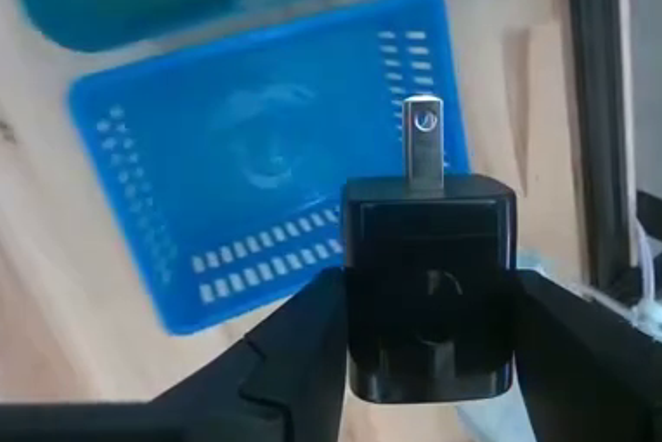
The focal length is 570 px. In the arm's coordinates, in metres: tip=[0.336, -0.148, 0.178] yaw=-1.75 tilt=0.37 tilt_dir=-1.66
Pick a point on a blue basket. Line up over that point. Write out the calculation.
Blue basket: pixel (260, 155)
Going straight down, the gripper lands at: (431, 291)
Gap right in the picture ≈ 0.000 m
Gap up in the picture ≈ -0.020 m (as if seen from straight overhead; perspective puts the point's pixel above the landing spot)
Picture right, in the arm's axes = (cos(yaw), sin(yaw)) = (cos(-1.75), sin(-1.75)) = (-0.178, -0.984)
Picture up, in the arm's axes = (-sin(yaw), cos(yaw)) = (0.984, -0.178)
Move = gap right · picture right + gap up · picture up = 0.000 · (-0.178, -0.984) + (-0.020) · (0.984, -0.178) = (-0.020, 0.004) m
Goal = tip + move = (0.336, -0.148) + (-0.020, 0.004) = (0.316, -0.144) m
Distance to move = √((-0.020)² + 0.004²) = 0.02040 m
Lined up to begin with (within 0.02 m)? 0.02040 ≥ 0.02, so no
